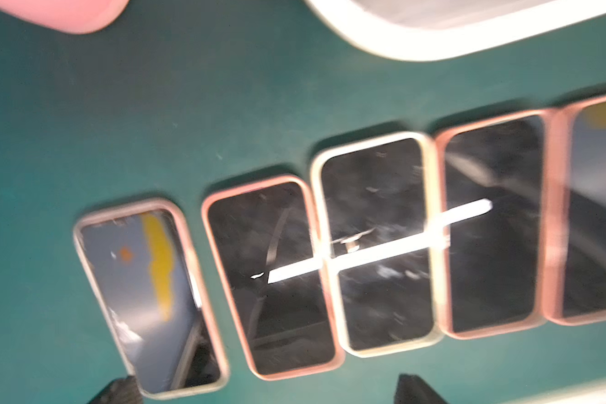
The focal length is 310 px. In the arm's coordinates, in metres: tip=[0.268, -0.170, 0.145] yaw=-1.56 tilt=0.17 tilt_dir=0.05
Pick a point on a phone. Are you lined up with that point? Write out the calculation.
Phone: pixel (135, 249)
Spot straight below the gripper: (270, 222)
Error right in the picture: about -0.101 m
Error up in the picture: about -0.021 m
Picture right, in the arm's axes = (cos(yaw), sin(yaw)) = (cos(-1.56), sin(-1.56)) = (0.011, -1.000)
Picture up, in the arm's axes = (-sin(yaw), cos(yaw)) = (1.000, 0.011)
Move = error right * picture right + error up * picture up = -0.101 * (0.011, -1.000) + (-0.021) * (1.000, 0.011) = (-0.022, 0.101) m
Target = tip + move = (0.268, -0.170) + (-0.022, 0.101) = (0.246, -0.069) m
Distance to move = sqrt((-0.022)^2 + 0.101^2) = 0.103 m
Lined up (within 0.02 m)? 0.103 >= 0.02, so no
